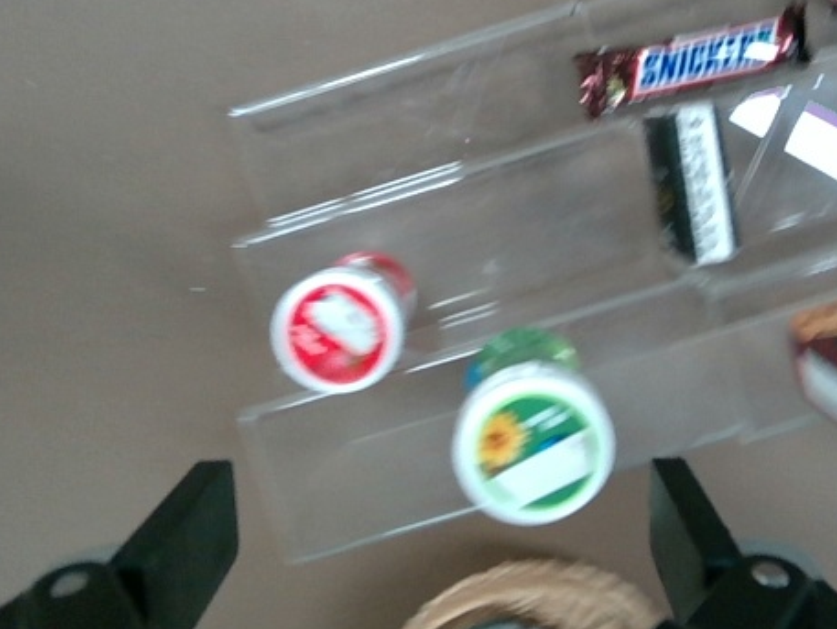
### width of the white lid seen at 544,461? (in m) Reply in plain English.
About 0.058 m across.

